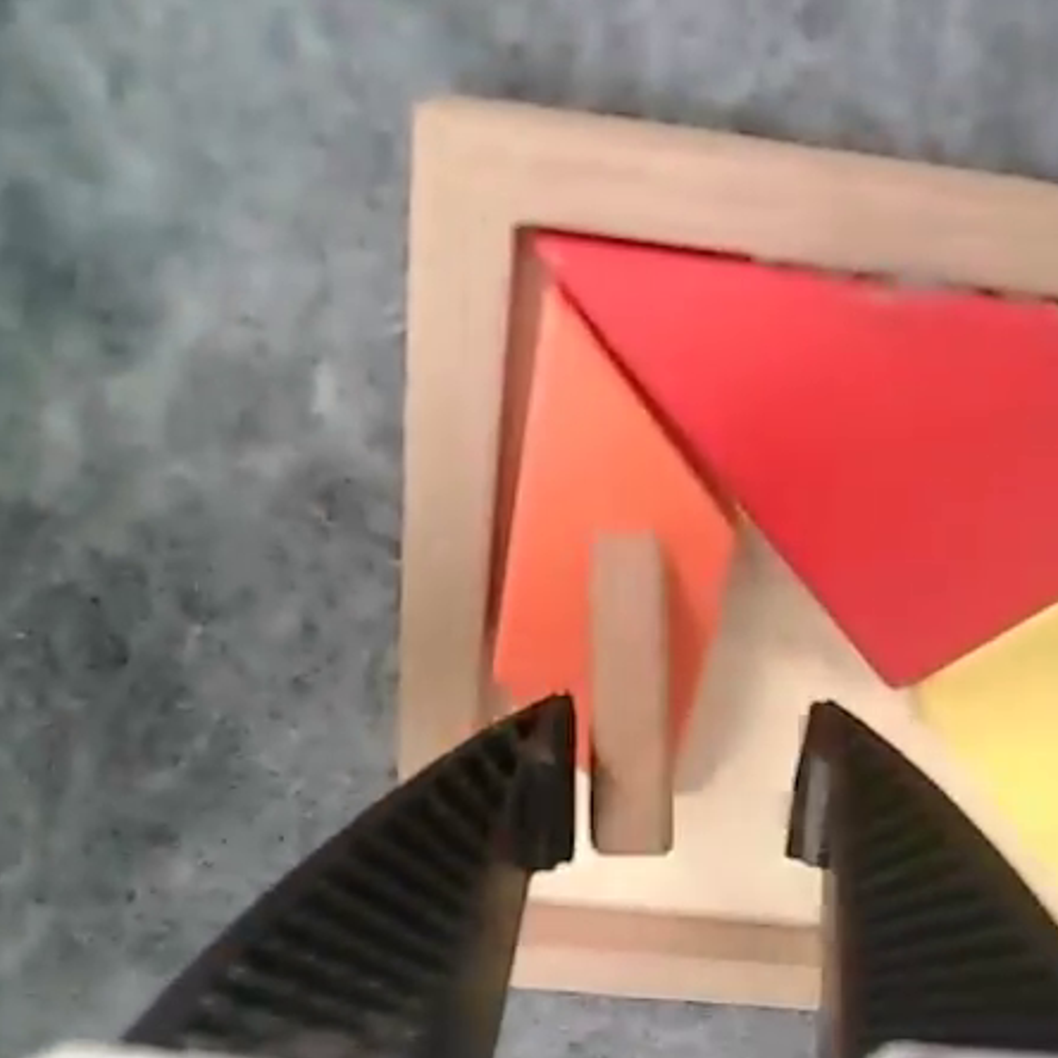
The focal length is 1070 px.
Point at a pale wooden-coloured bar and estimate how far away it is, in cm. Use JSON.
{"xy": [630, 694], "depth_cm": 12.4}
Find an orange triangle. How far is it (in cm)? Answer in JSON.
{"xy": [599, 506], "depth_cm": 12.1}
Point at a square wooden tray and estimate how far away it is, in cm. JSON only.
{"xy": [458, 420], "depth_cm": 11.8}
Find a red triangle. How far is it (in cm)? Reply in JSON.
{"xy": [954, 465], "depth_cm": 11.7}
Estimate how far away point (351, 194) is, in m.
0.11
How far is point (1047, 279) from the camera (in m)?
0.11
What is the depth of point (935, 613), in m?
0.13
